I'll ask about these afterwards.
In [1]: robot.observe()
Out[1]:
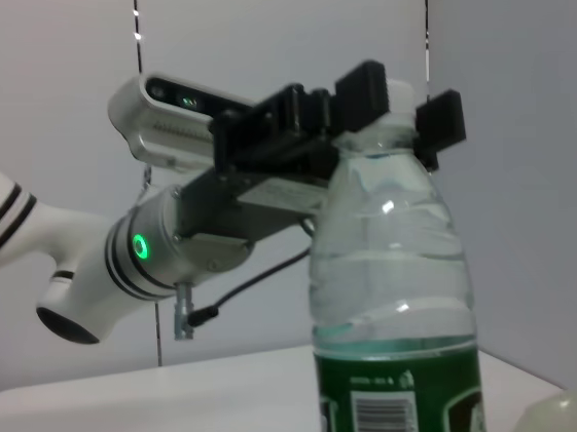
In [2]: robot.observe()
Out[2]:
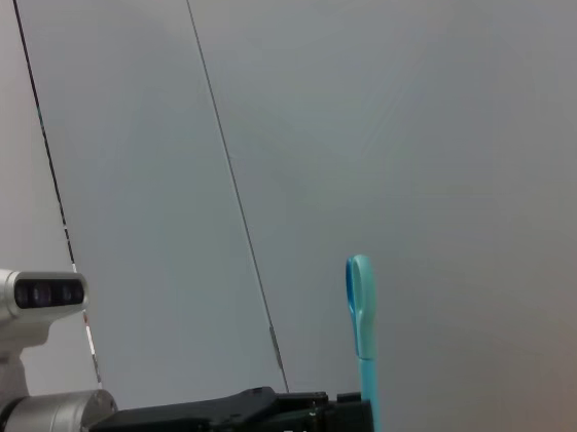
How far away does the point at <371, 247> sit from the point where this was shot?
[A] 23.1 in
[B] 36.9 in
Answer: [A]
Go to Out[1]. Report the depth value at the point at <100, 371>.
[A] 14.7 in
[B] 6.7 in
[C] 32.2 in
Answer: [C]
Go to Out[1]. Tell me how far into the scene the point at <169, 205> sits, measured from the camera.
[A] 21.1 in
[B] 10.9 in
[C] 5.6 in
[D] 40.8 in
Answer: [B]
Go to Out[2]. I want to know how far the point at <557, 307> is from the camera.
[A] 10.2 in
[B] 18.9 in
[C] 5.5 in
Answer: [B]
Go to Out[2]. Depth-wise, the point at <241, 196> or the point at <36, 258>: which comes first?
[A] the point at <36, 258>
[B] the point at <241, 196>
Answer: [B]
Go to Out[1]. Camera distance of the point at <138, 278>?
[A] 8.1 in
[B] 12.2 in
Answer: [B]
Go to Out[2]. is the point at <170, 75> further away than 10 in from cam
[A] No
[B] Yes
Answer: [B]
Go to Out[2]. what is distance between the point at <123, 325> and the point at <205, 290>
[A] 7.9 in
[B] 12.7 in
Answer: [A]
